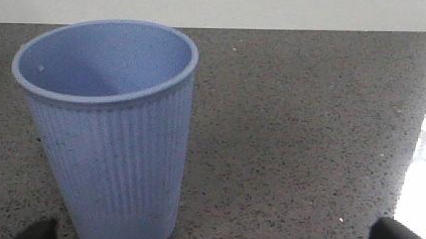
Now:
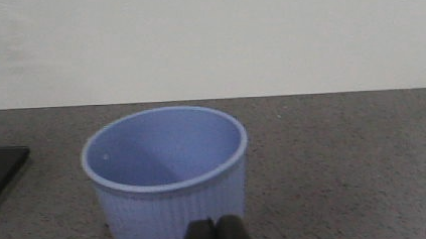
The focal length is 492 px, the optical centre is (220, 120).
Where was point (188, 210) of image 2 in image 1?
[129, 125]
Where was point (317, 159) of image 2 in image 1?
[268, 93]
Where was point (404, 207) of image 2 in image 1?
[349, 143]
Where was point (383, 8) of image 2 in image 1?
out of view
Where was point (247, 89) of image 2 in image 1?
[203, 19]
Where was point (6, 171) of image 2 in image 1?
out of view
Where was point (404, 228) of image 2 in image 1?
[347, 162]
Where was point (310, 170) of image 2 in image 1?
[260, 104]
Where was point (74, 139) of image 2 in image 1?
[13, 57]
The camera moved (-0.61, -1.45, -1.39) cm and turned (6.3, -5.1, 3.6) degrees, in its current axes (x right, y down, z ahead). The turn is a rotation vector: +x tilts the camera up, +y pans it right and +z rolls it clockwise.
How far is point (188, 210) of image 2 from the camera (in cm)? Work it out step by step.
Same point in image 1: (129, 125)
Lens distortion: small
Without the rotation = (129, 125) rotated by (-6.3, 5.1, -3.6) degrees = (175, 183)
Parallax in y = 183 - 210 = -27 px
Pixels from centre = 183 - 120 = 63 px
Depth = (focal length * move down - pixels from centre * move ahead) / parallax = (492 * (-1.45) - 63 * (-1.39)) / (-27) = (-713.4 - (-87.57)) / (-27) = -625.83 / (-27) = 23.2 cm
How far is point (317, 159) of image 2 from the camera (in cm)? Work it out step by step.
Same point in image 1: (268, 93)
Lens distortion: small
Without the rotation = (268, 93) rotated by (-6.3, 5.1, -3.6) degrees = (313, 143)
Parallax in y = 143 - 159 = -16 px
Pixels from centre = 143 - 120 = 23 px
Depth = (focal length * move down - pixels from centre * move ahead) / parallax = (492 * (-1.45) - 23 * (-1.39)) / (-16) = (-713.4 - (-31.97)) / (-16) = -681.43 / (-16) = 42.6 cm
